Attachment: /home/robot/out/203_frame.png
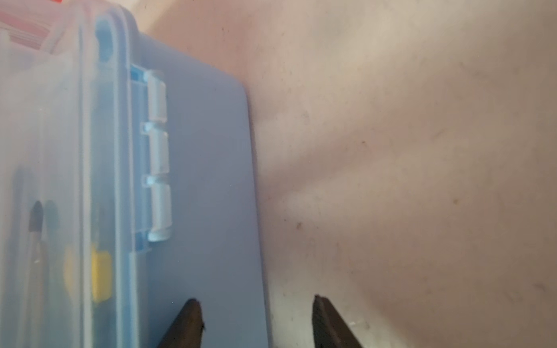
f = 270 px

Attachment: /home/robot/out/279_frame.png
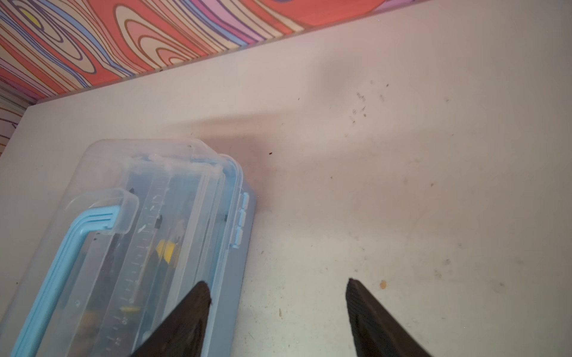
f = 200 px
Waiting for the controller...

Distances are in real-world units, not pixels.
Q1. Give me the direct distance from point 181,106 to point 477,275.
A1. 18.4 inches

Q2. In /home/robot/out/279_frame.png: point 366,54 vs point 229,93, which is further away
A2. Point 229,93

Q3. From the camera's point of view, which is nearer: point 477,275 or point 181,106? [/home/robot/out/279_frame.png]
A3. Point 477,275

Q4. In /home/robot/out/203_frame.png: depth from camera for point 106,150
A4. 3.2 inches

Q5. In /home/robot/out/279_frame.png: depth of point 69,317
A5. 5.8 inches

